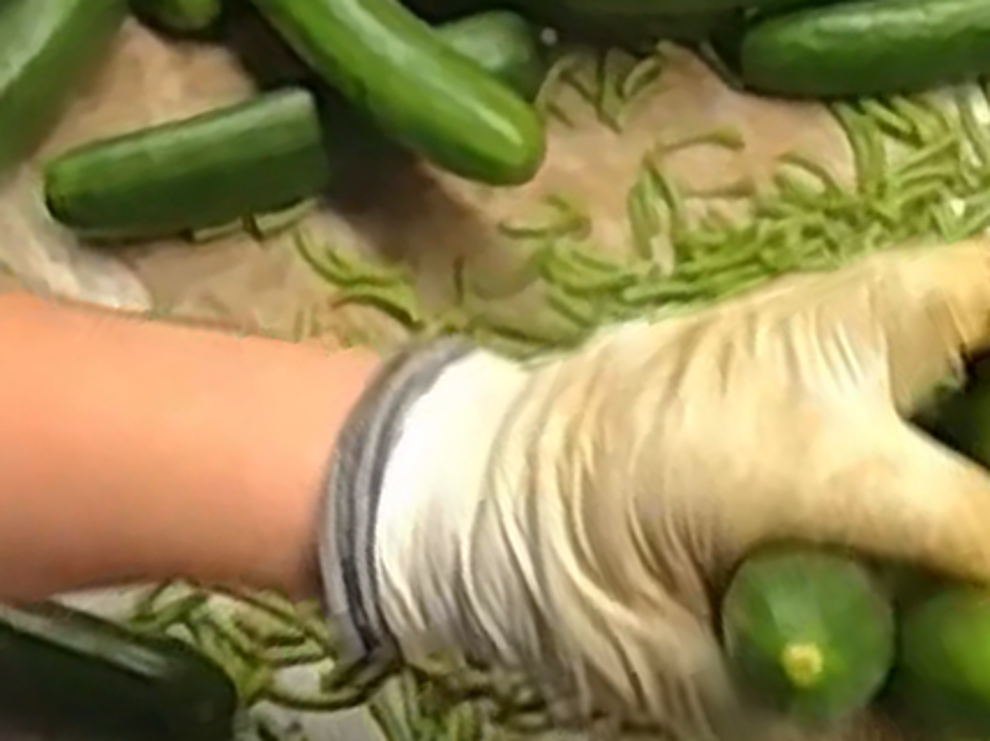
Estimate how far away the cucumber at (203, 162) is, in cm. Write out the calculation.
Endpoints: (50, 214), (325, 136)
Physical size ≈ 8.1 cm
Size in pixels = √((325 - 50)² + (214 - 136)²) = 286 px
Focal length ≈ 1810 px
Distance = focal length × physical size / size in pixels = 1810 × 8.1 / 286 = 51.3 cm
